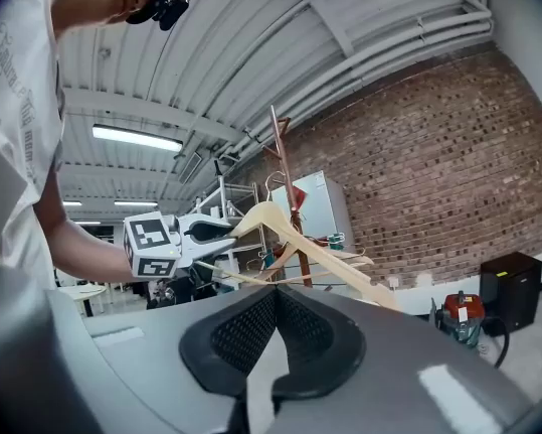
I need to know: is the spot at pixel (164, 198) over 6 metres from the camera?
No.
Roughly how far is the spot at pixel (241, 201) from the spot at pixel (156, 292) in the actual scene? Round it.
1.9 metres.
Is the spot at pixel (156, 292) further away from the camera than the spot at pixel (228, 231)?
Yes.
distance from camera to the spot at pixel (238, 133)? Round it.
2.2 metres.
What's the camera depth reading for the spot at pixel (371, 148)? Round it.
1.3 metres.
